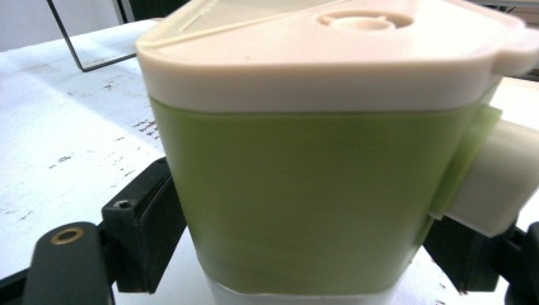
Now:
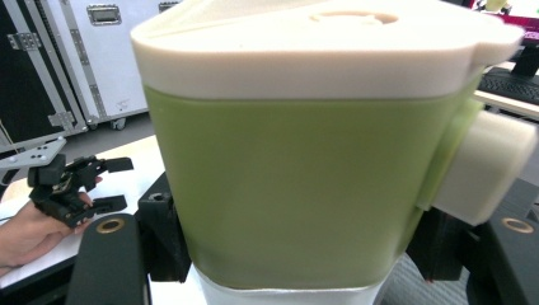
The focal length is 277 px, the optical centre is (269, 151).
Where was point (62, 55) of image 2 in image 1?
out of view
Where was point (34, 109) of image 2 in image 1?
out of view
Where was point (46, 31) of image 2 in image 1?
out of view
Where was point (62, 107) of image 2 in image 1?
out of view
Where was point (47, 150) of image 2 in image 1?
out of view
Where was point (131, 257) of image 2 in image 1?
on the gripper
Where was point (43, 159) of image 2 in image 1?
out of view
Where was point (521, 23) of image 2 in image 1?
out of view
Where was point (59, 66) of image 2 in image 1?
out of view
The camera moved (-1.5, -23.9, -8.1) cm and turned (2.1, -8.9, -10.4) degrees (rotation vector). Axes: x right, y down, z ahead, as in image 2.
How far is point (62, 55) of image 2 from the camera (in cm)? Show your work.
Match in image 1: out of view, so can't triangulate
Estimated depth ~ 154.4 cm
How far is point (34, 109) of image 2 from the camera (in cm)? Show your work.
Match in image 1: out of view, so can't triangulate
Estimated depth ~ 154.7 cm
